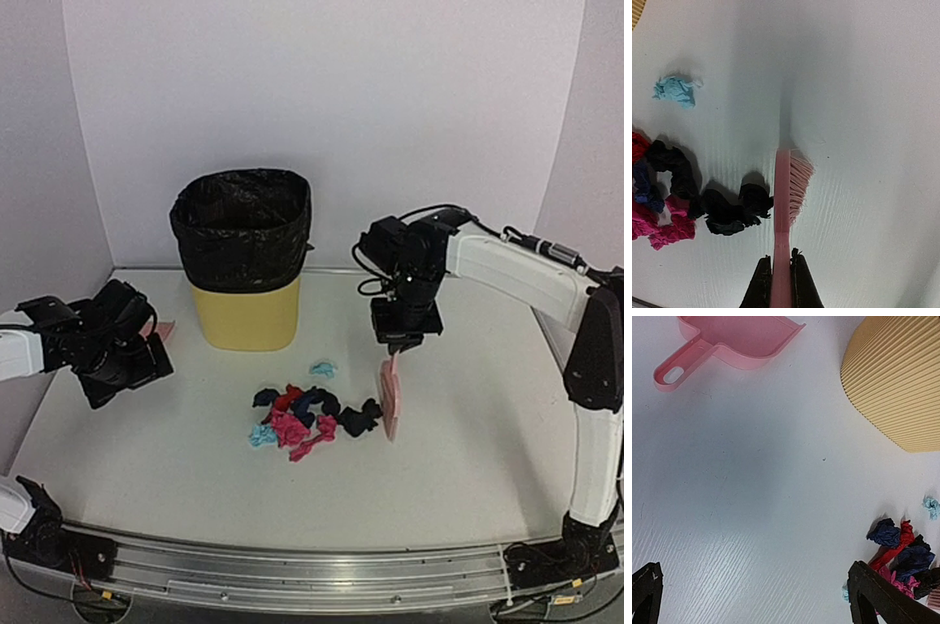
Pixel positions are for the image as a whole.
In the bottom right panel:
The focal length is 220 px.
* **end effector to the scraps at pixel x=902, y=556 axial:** 4.4 in
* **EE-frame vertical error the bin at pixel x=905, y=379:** up: 3.6 in
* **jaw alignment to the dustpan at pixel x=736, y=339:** left: 0.9 in / up: 5.0 in
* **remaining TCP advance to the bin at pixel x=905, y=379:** 5.0 in
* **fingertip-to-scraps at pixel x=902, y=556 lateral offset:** right: 8.6 in
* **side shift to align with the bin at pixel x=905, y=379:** right: 5.8 in
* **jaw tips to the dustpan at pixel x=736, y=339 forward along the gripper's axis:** 8.7 in
